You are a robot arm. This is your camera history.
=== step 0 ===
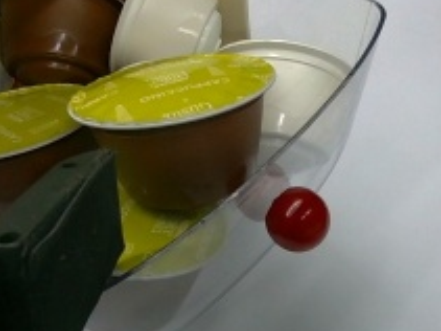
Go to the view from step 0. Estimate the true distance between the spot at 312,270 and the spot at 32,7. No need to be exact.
18 centimeters
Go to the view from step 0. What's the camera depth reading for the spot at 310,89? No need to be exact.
17 centimeters
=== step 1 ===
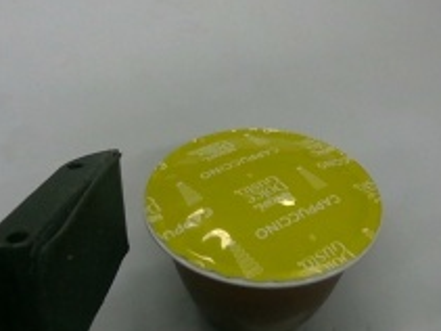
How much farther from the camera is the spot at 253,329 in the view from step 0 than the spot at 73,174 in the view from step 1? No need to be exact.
15 centimeters
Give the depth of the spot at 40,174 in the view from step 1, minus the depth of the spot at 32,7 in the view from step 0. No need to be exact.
-4 centimeters
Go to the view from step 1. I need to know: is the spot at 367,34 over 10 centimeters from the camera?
Yes
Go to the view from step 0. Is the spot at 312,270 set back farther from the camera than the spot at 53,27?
Yes
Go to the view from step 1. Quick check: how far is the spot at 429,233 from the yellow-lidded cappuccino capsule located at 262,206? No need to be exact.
7 centimeters
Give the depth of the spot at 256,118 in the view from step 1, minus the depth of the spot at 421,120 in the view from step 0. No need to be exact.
-15 centimeters
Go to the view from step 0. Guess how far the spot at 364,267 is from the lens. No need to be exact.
24 centimeters
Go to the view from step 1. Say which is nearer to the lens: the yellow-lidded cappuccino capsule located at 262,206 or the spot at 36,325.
The spot at 36,325
